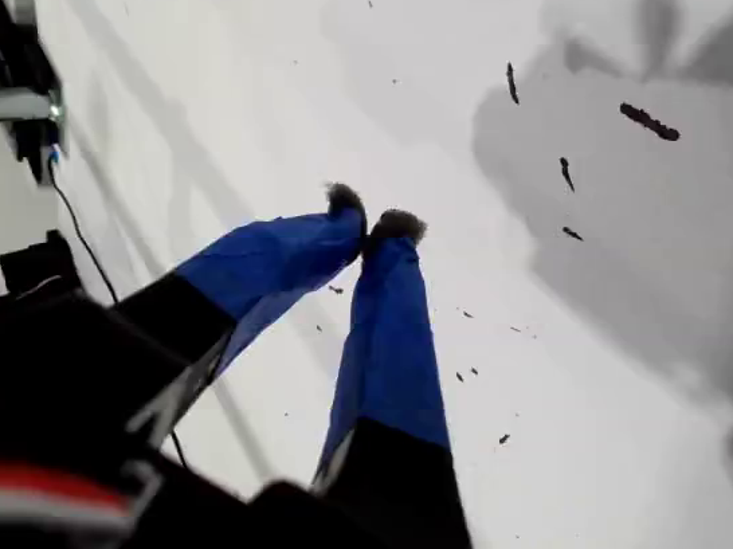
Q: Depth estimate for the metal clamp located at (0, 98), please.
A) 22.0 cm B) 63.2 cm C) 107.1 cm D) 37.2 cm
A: B)
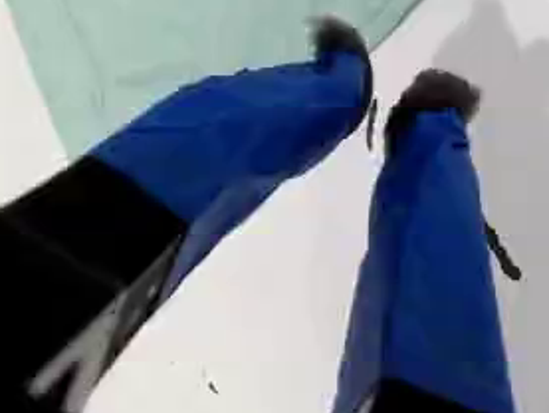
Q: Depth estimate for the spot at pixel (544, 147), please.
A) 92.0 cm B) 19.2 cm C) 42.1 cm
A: B)
